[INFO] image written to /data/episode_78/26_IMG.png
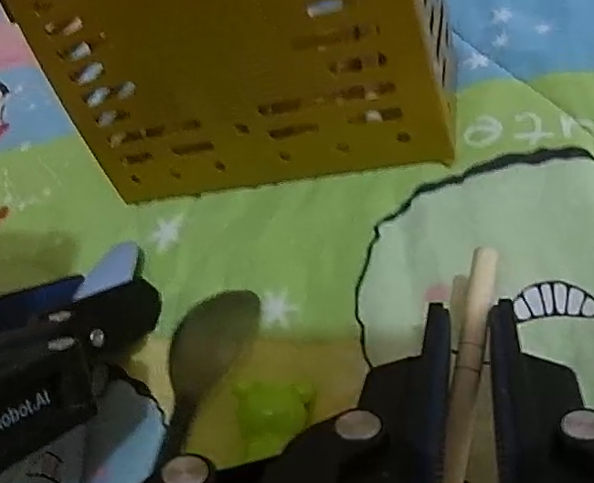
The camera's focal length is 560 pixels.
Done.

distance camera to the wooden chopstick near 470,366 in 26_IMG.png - 115 millimetres.
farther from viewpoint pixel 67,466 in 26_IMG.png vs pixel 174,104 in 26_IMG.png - Pixel 174,104 in 26_IMG.png.
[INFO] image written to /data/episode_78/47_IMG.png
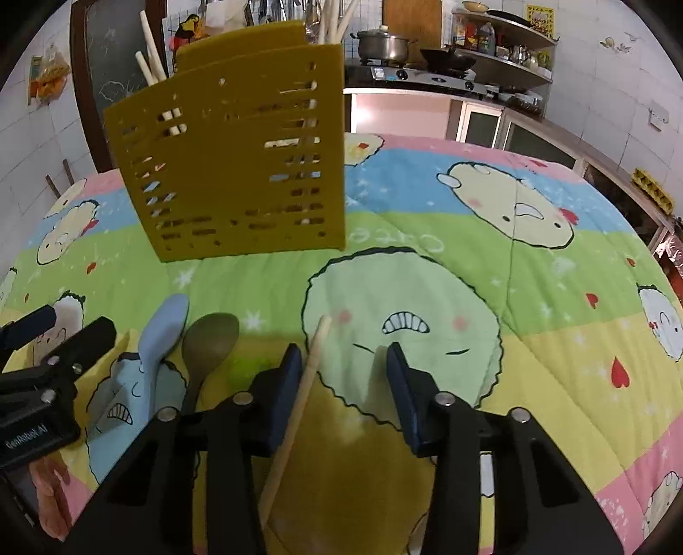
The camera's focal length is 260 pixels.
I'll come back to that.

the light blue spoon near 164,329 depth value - 124 millimetres.
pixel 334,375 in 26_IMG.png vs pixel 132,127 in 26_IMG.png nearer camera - Pixel 334,375 in 26_IMG.png.
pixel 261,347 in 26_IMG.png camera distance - 169 millimetres.
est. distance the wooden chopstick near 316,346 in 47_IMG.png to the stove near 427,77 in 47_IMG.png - 1285 millimetres.
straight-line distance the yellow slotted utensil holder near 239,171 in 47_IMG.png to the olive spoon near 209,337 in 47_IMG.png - 95 millimetres.
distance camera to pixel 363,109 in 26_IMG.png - 182 millimetres.
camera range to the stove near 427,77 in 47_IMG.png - 887 millimetres.
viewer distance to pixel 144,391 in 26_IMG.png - 178 millimetres.
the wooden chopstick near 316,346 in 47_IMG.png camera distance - 128 millimetres.
